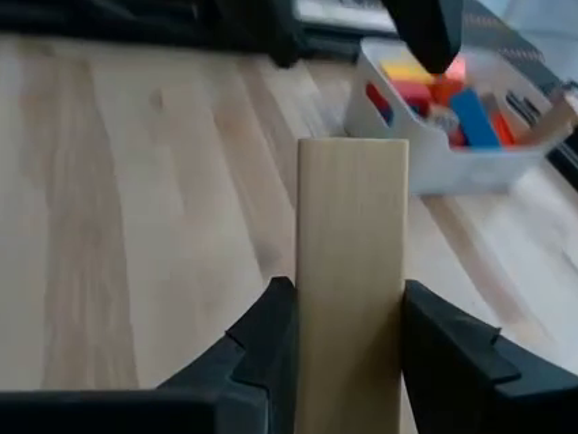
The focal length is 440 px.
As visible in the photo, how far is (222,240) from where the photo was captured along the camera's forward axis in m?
0.32

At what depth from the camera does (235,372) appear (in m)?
0.06

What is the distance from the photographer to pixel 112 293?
0.899ft

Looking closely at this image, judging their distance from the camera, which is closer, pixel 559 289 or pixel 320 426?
pixel 320 426

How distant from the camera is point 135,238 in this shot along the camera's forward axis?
30.5cm

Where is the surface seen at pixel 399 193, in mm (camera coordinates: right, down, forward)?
(25, -5, 97)

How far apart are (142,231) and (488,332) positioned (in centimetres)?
27.4

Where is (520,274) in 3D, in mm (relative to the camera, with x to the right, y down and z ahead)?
(204, 50, 377)

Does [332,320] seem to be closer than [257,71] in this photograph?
Yes

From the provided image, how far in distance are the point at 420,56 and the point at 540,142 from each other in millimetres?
354

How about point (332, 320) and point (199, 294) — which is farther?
point (199, 294)

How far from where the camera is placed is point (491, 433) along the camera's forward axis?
0.06 meters

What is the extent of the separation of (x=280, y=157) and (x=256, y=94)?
0.326ft

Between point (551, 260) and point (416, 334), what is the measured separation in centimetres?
38.6

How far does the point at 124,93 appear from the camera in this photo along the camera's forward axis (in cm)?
41.2

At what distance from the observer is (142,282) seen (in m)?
0.28

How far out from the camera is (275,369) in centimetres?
7.1
